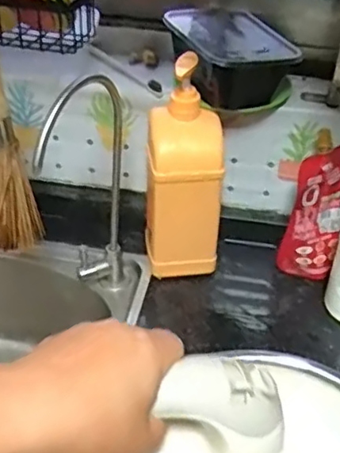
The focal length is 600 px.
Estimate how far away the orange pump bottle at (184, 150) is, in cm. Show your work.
Endpoints: (188, 51), (182, 276)
Actual size ≈ 27.6 cm
Size in the image = √((188 − 182)² + (276 − 51)²) = 225 px
Depth = focal length × actual size ÷ size in the image = 600 × 27.6 ÷ 225 = 73.6 cm
